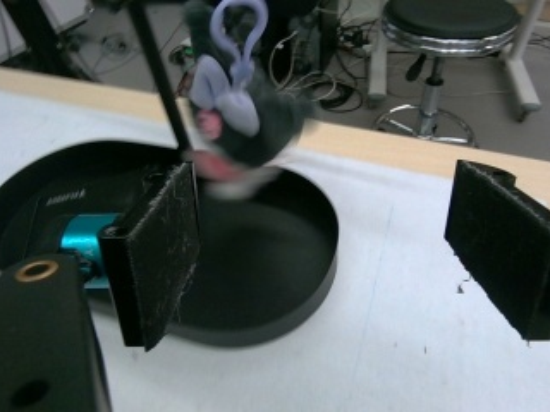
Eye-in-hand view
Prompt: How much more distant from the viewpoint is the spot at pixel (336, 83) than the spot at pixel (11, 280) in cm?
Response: 157

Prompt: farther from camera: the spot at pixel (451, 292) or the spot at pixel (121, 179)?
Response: spot at pixel (121, 179)

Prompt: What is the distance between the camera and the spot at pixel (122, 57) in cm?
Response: 180

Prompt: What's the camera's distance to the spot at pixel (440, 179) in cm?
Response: 34

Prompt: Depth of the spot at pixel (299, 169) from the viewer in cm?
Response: 36

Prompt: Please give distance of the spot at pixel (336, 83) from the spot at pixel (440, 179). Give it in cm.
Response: 141

